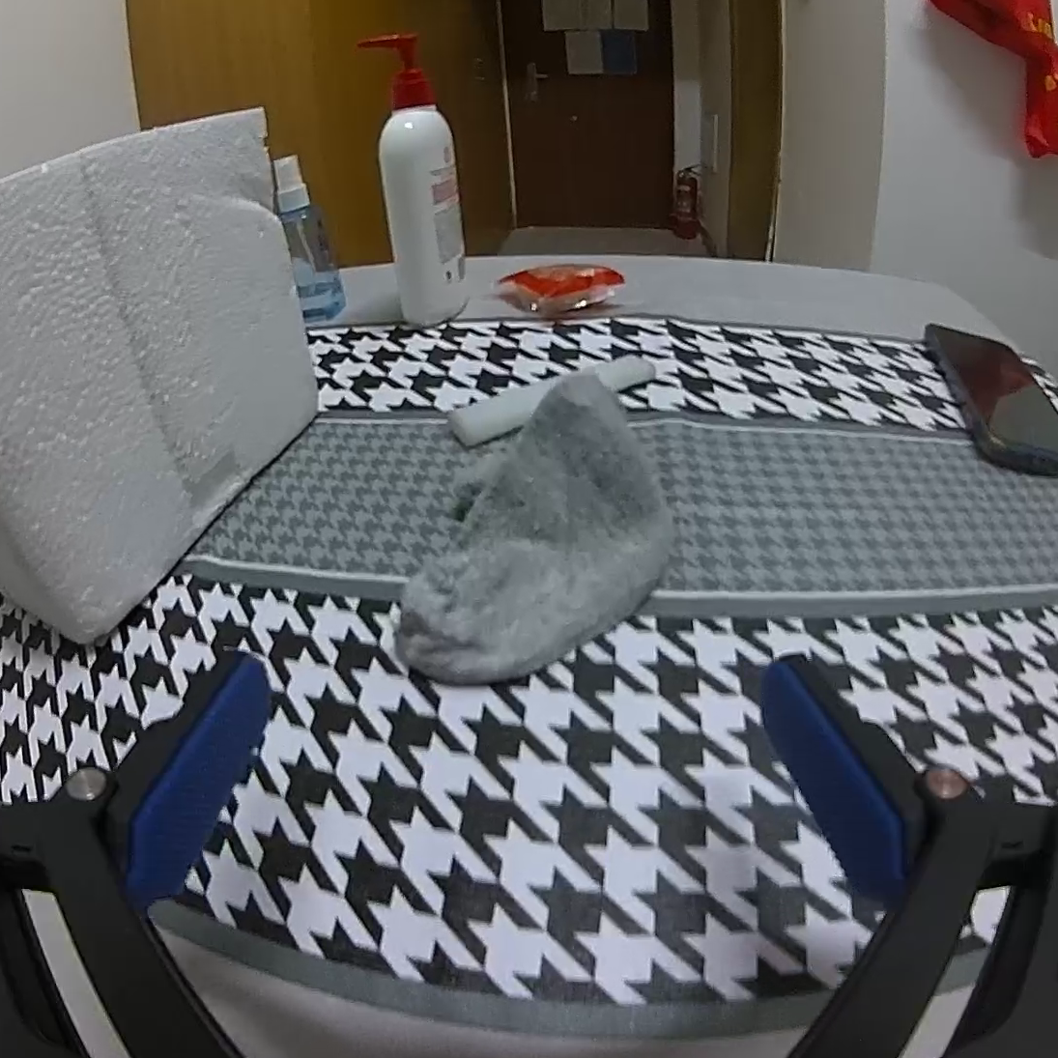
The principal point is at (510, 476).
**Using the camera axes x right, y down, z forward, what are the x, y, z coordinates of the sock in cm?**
(1.2, 1.6, 19.9)

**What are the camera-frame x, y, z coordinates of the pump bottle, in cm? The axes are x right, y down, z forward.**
(-5.7, -17.0, 34.1)

